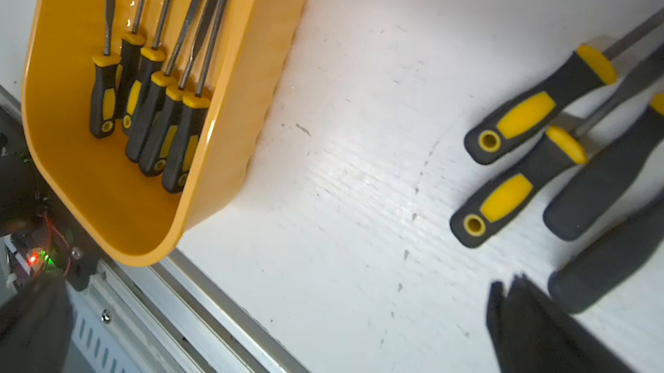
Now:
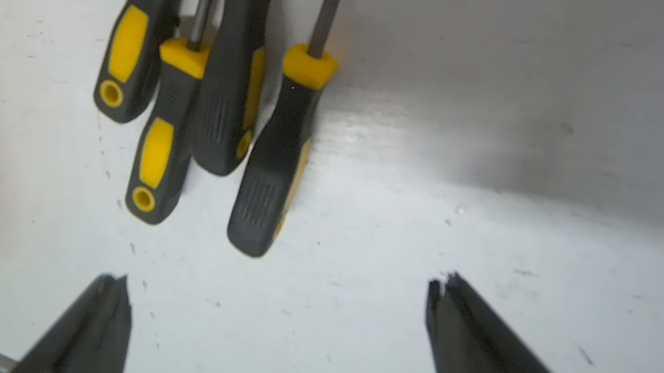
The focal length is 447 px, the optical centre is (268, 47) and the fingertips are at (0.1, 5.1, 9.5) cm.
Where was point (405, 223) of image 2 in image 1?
out of view
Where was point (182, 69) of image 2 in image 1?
[564, 150]
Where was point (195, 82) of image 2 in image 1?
[574, 164]
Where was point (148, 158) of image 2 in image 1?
[495, 198]
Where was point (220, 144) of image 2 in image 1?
[582, 218]
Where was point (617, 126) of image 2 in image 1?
out of view
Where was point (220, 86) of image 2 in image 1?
[609, 179]
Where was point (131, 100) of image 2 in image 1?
[502, 152]
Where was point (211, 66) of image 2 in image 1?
[601, 161]
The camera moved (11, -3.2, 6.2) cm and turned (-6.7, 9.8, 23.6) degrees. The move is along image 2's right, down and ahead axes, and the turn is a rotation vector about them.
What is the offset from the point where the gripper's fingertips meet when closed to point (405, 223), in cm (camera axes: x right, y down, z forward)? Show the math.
Match in image 1: out of view, so can't triangulate
Depth by eye: about 12.9 cm
Right of the camera: about 4.0 cm
Down from the camera: about 4.7 cm
Offset = (right, down, depth) - fingertips = (4.0, 4.7, 12.9) - (0.1, 5.1, 9.5) = (3.9, -0.4, 3.4) cm
Would closing now pinch that exact spot? no
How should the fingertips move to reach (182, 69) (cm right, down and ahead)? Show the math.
Match in image 1: (564, 150)
Lens distortion: small
Without the rotation = (564, 150) rotated by (6.7, -9.8, -23.6) degrees = (469, -9)
Disparity in x = 469 - 182 = 287 px
Pixels from centre = 469 - 268 = 201 px
Depth = (focal length * move right - pixels from centre * move ahead) / disparity = (447 * 11 - 201 * 6.2) / 287 = (4917 - 1246.2) / 287 = 3670.8 / 287 = 12.8 cm
Right of the camera = (x - centre x) * depth / focal length = (182 - 268) * 12.8 / 447 = -2.5 cm
Down from the camera = (y - centre y) * depth / focal length = (69 - 47) * 12.8 / 447 = 0.6 cm
Offset = (right, down, depth) - fingertips = (-2.5, 0.6, 12.8) - (0.1, 5.1, 9.5) = (-2.6, -4.5, 3.3) cm
Would closing now pinch that exact spot? no
